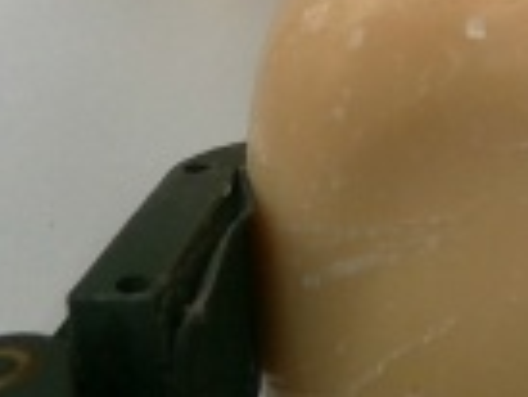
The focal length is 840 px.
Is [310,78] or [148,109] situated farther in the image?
[148,109]

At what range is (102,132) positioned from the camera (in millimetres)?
188

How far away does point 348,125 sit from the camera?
0.079 m

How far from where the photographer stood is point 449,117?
7.6cm

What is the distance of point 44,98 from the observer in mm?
194

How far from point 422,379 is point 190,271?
25mm

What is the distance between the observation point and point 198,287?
0.264 ft

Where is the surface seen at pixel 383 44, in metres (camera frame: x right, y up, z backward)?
(0.011, 0.014, -0.077)

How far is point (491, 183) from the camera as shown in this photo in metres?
0.077

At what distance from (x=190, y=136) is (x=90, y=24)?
0.037 m

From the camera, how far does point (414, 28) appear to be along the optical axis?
0.248 feet

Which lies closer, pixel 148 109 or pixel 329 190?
pixel 329 190

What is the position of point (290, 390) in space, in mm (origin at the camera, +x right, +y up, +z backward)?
(3, -20, -91)

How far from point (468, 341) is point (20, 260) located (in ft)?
0.412

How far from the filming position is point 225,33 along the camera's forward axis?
186 mm

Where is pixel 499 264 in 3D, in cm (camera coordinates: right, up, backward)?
(2.3, -0.6, -7.8)

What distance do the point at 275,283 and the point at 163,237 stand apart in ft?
0.045

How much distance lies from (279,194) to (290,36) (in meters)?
0.016

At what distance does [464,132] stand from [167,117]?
115 millimetres

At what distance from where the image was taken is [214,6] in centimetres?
18.9
